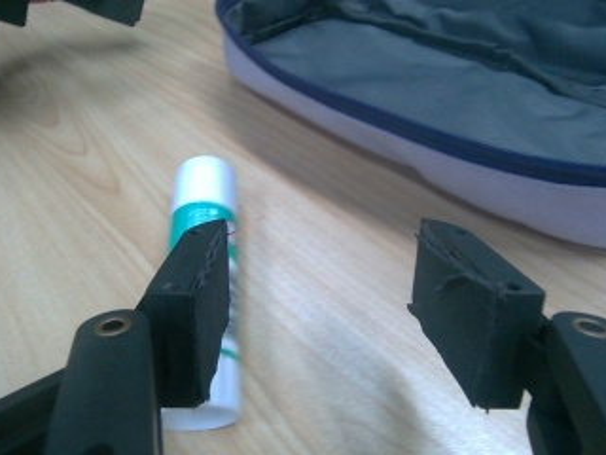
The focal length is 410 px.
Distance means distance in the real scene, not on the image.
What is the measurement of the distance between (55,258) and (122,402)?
0.143 m

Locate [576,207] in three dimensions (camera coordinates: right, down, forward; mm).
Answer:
(86, -6, 132)

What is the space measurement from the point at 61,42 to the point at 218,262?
307 mm

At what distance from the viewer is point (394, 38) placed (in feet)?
0.803

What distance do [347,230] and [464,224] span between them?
4.6 cm

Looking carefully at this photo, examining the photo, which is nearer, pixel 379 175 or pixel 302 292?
pixel 302 292

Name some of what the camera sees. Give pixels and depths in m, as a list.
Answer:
- glue stick [203,188]: 0.154 m

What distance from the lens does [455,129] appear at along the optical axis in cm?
18.9

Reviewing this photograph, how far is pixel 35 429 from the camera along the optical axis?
0.059 m

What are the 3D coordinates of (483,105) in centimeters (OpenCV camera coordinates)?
(8.7, -5.9, 20.0)

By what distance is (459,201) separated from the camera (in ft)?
0.563

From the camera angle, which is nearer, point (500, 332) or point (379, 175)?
point (500, 332)

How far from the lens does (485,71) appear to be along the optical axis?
219 mm

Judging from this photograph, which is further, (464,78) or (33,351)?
(464,78)

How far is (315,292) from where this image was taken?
14.9cm

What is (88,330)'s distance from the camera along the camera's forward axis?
0.209ft

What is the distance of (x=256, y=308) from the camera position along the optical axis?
0.482 feet
